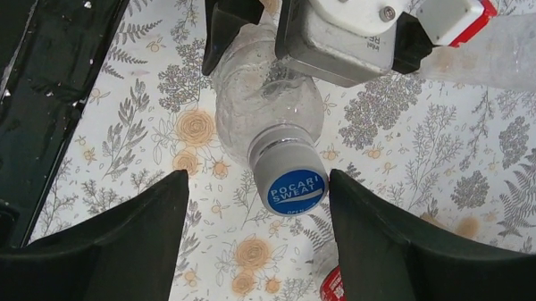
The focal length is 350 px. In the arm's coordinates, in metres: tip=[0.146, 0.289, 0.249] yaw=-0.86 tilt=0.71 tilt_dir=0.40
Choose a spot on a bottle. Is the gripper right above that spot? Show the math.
Bottle: at (270, 115)
Spot straight below the gripper: (257, 177)
Error right in the picture ≈ 0.011 m
Error up in the picture ≈ 0.024 m
Picture right, in the arm's axes = (cos(yaw), sin(yaw)) = (cos(-0.86), sin(-0.86)) = (0.652, -0.758)
Picture up, in the arm's axes = (-sin(yaw), cos(yaw)) = (0.758, 0.652)
Move = error right × picture right + error up × picture up = 0.011 × (0.652, -0.758) + 0.024 × (0.758, 0.652) = (0.025, 0.007) m
New position = tip + move = (0.146, 0.289) + (0.025, 0.007) = (0.171, 0.296) m
Length of the move = √(0.025² + 0.007²) = 0.026 m
Lined up (within 0.02 m)? 0.026 ≥ 0.02, so no
